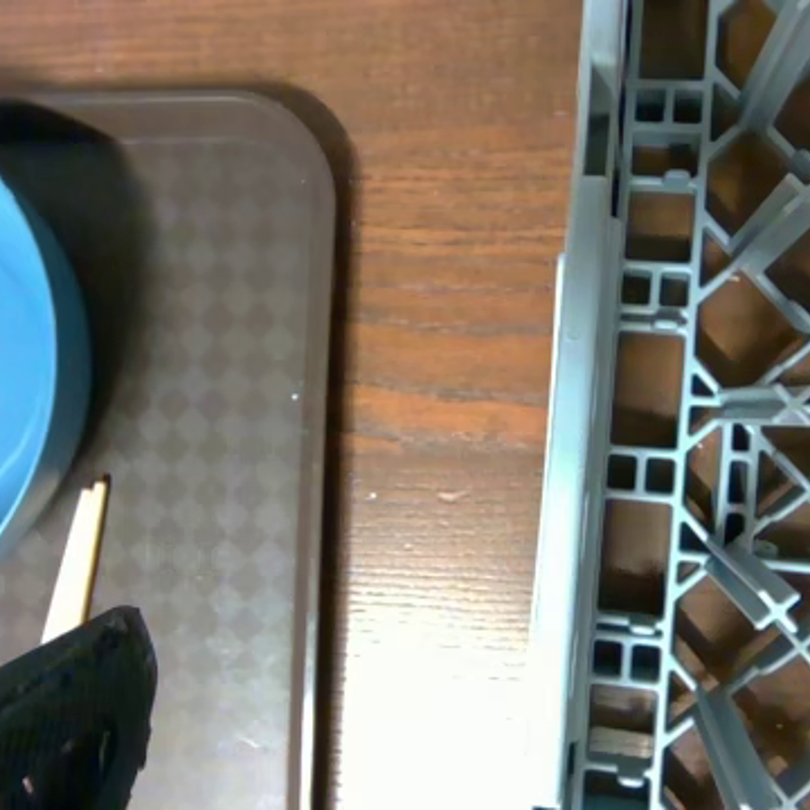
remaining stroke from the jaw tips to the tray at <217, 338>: 0.207 m
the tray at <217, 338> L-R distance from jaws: left 0.116 m
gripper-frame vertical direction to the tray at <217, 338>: down
